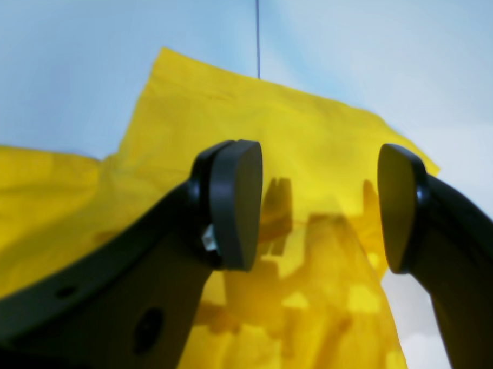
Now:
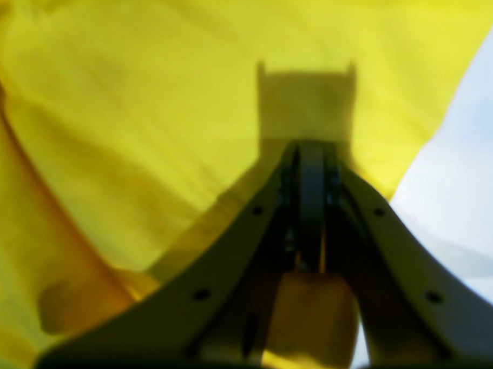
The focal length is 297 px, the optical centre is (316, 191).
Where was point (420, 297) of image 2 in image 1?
on the gripper
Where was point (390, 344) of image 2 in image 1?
on the gripper
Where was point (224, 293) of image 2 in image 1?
on the gripper
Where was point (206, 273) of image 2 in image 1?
on the gripper
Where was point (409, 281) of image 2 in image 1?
on the gripper
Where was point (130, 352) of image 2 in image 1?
on the gripper
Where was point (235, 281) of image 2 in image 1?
on the gripper
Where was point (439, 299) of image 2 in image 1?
on the gripper
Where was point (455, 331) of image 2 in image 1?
on the gripper
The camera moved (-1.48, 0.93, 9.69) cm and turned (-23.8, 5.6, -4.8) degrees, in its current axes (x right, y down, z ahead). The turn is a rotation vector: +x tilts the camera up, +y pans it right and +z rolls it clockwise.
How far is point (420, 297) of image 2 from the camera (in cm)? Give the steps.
Same point in image 1: it moves with the camera, so can't triangulate
Estimated depth: about 5.7 cm
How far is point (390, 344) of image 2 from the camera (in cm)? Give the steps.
Same point in image 1: it moves with the camera, so can't triangulate
Estimated depth: about 6.9 cm
